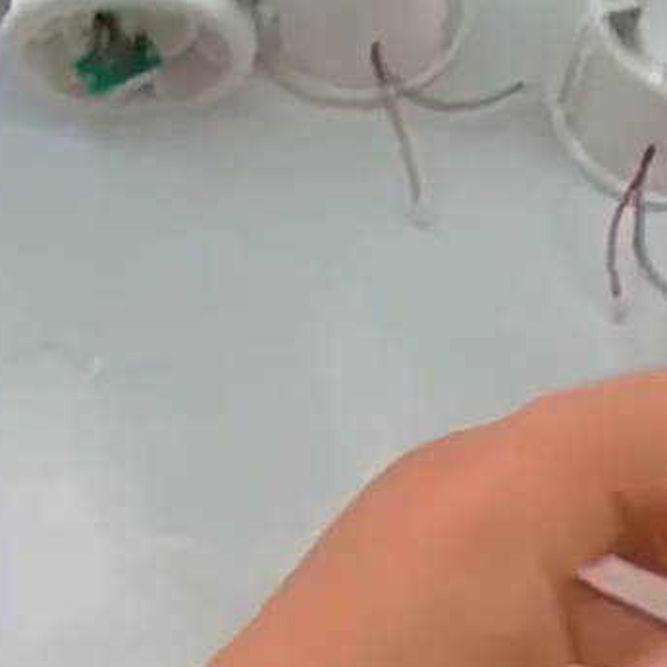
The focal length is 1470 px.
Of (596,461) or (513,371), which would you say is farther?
(513,371)

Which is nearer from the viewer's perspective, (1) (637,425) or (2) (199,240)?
(1) (637,425)

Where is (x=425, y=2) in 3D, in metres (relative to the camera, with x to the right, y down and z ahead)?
(0.022, -0.078, 0.344)

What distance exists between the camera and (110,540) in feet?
1.108

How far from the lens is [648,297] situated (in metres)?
0.348

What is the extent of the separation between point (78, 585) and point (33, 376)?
49 millimetres

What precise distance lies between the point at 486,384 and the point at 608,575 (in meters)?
0.066

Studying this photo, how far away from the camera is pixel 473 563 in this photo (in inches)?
9.08

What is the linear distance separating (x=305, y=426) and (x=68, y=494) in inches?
2.20

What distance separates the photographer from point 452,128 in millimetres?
365

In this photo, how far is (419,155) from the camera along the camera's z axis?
363 millimetres

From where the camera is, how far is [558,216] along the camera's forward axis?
14.05 inches

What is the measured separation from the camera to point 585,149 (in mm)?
361

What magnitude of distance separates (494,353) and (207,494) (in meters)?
0.075

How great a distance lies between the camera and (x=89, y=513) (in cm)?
33.9

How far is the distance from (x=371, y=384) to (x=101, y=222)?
77 millimetres

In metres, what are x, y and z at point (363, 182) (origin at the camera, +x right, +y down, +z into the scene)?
(0.007, -0.037, 0.362)

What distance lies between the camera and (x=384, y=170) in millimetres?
362

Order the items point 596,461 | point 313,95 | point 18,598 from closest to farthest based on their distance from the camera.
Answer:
point 596,461, point 18,598, point 313,95

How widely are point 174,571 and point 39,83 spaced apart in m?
0.122

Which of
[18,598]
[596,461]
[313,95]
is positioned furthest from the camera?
[313,95]

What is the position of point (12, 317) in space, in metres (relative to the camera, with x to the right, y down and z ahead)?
(-0.076, -0.004, 0.351)
